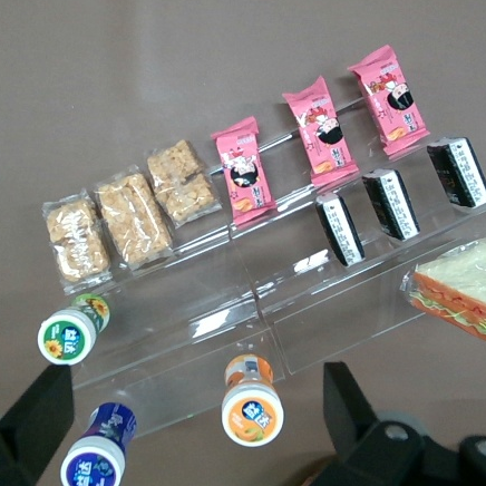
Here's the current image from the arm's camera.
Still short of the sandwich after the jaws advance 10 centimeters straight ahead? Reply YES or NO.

YES

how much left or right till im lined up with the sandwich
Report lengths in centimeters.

23.4 centimeters to the right

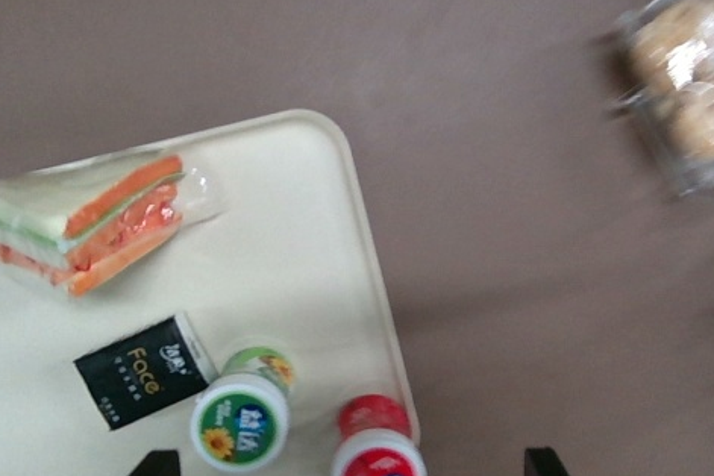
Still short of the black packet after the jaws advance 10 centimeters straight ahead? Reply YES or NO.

YES

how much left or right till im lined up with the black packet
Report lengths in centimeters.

14.8 centimeters to the left

